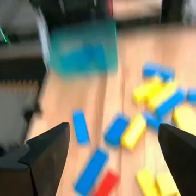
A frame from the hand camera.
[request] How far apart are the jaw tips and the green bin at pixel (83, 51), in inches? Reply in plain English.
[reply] Distance from the claw tips to the green bin at pixel (83, 51) is estimated at 17.0 inches.
